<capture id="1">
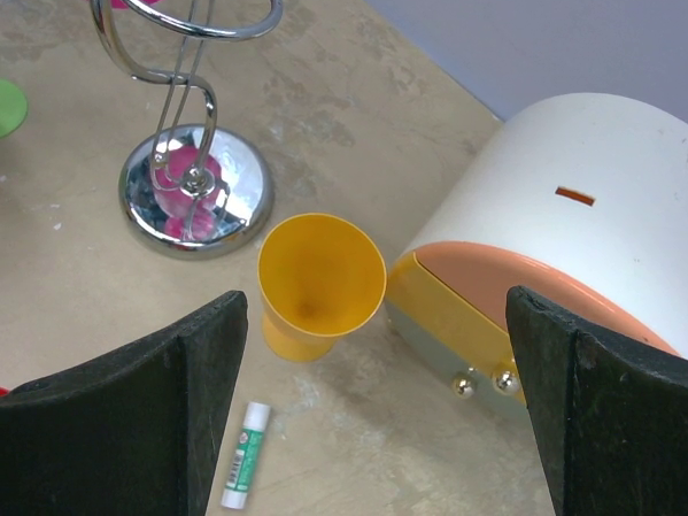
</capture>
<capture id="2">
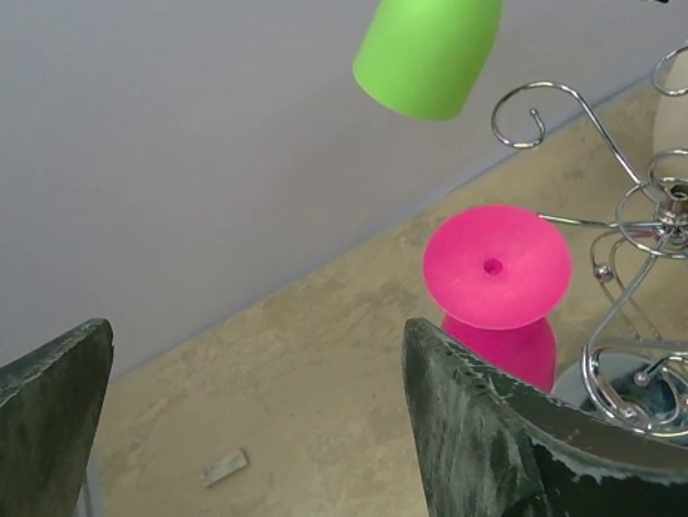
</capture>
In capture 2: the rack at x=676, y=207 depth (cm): 30.0
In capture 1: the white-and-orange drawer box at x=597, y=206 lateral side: right
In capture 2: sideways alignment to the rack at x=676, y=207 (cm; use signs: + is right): 21.2
